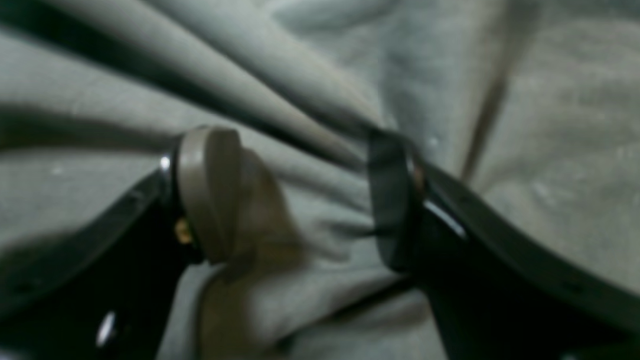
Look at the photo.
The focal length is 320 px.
Quick one: depth of the spot at pixel (x=359, y=51)?

120 mm.

closest to cam between the spot at pixel (x=200, y=169) and the spot at pixel (x=301, y=288)?

The spot at pixel (x=200, y=169).

Estimate how far from the lens the spot at pixel (x=483, y=228) is.

69 mm.

Work out how far the spot at pixel (x=308, y=212) is from the camera's viewpoint.

113 mm.

Let me know the depth of the spot at pixel (x=122, y=207).

75 mm.

